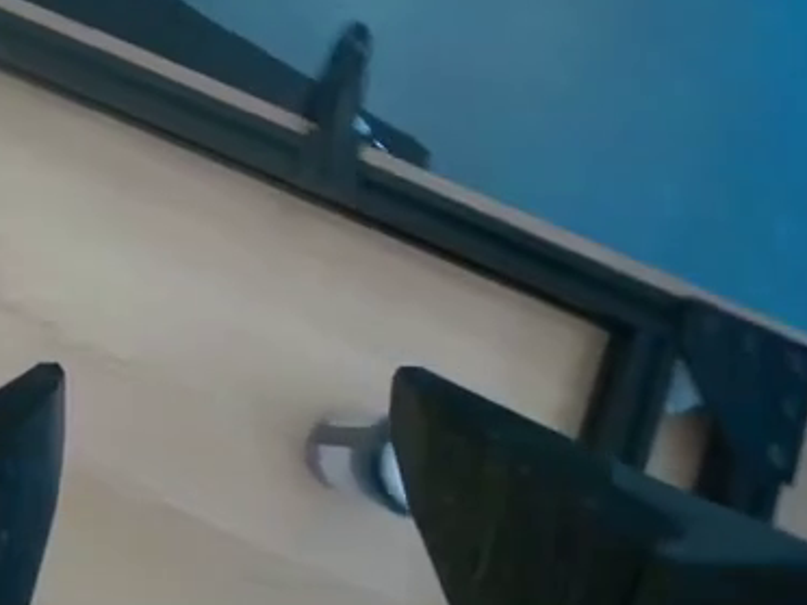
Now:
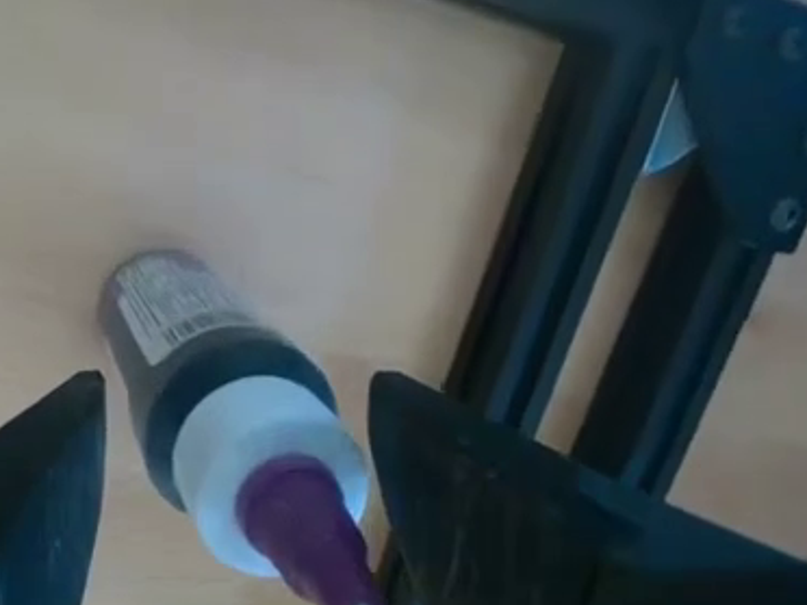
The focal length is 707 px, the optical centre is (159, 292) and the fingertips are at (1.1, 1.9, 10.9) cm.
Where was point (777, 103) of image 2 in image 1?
[752, 379]
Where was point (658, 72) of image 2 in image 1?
[665, 352]
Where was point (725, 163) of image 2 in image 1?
[726, 415]
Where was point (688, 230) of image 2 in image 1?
[711, 461]
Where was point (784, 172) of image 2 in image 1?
[770, 425]
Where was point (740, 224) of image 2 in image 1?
[745, 458]
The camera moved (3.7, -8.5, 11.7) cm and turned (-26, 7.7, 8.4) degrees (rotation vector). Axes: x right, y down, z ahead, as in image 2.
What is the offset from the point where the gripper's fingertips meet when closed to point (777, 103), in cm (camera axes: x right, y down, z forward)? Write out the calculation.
In image 1: (752, 379)
Lens distortion: small
Corrected for the turn = (752, 379) rotated by (26, -7.7, -8.4) degrees = (624, -25)
Parallax in x = 624 - 777 = -153 px
Pixels from centre = 624 - 159 = 465 px
Depth = (focal length · move right - pixels from centre · move ahead) / parallax = (707 · 3.7 - 465 · 11.7) / (-153) = (2615.9 - 5440.5) / (-153) = -2824.6 / (-153) = 18.5 cm
Right of the camera ≈ 16.4 cm
Down from the camera ≈ -5.0 cm
Offset = (right, down, depth) - fingertips = (16.4, -5.0, 18.5) - (1.1, 1.9, 10.9) = (15.3, -6.9, 7.6) cm
Would the fingertips close on that exact spot? no
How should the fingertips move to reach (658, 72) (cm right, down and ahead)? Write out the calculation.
In image 1: (665, 352)
Lens distortion: small
Corrected for the turn = (665, 352) rotated by (26, -7.7, -8.4) degrees = (549, -43)
Parallax in y = -43 - 72 = -115 px
Pixels from centre = -43 - 292 = -335 px
Depth = (focal length · move down - pixels from centre · move ahead) / parallax = (707 · (-8.5) - (-335) · 11.7) / (-115) = (-6009.5 - (-3919.5)) / (-115) = -2090 / (-115) = 18.2 cm
Right of the camera ≈ 13.0 cm
Down from the camera ≈ -5.7 cm
Offset = (right, down, depth) - fingertips = (13.0, -5.7, 18.2) - (1.1, 1.9, 10.9) = (11.9, -7.6, 7.3) cm
Would the fingertips close on that exact spot? no
